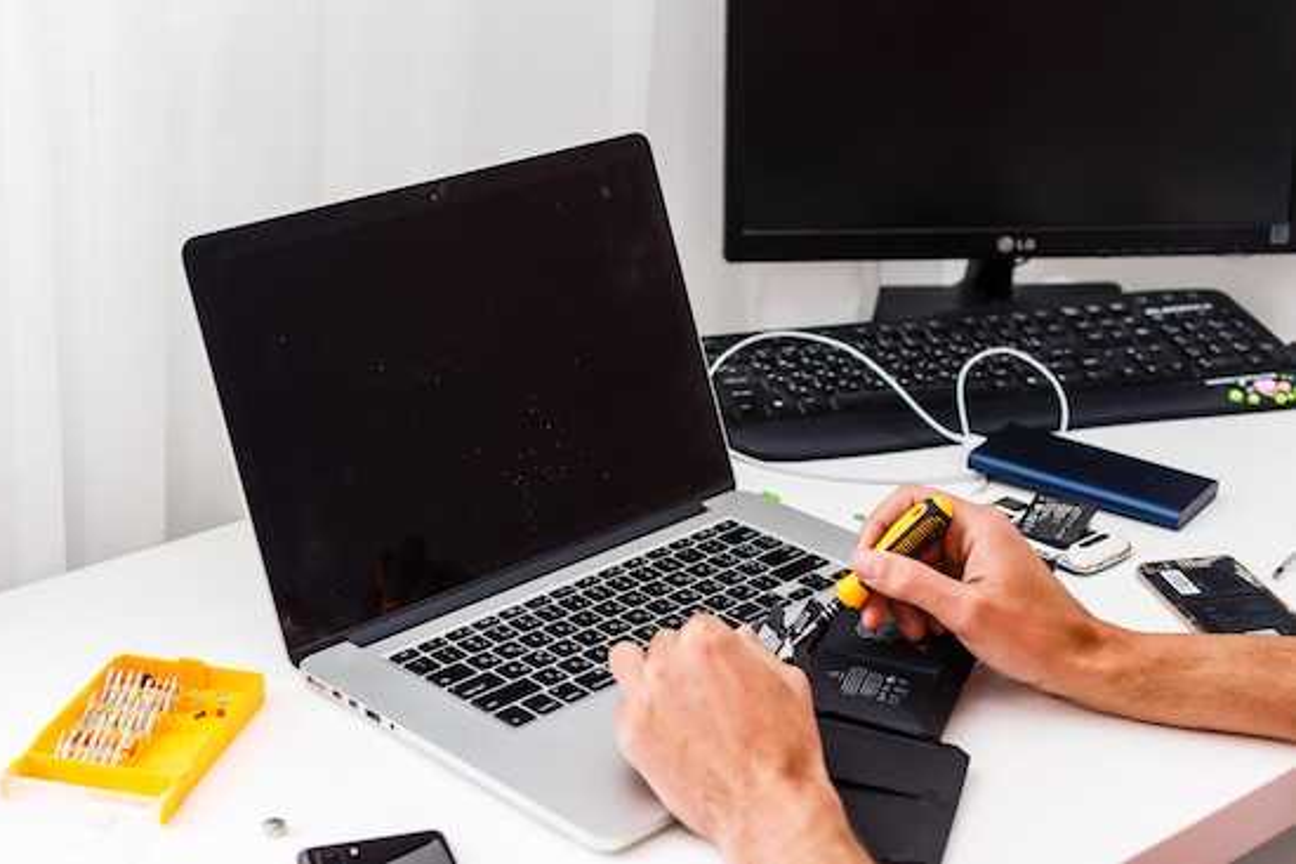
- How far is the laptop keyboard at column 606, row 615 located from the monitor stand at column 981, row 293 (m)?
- 0.596 m
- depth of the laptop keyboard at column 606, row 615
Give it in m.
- 1.672 m
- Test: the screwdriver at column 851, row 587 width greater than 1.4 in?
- No
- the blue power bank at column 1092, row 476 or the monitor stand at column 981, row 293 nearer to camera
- The blue power bank
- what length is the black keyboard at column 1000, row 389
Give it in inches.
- 15.2 in
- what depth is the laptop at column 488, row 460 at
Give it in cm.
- 170.9 cm
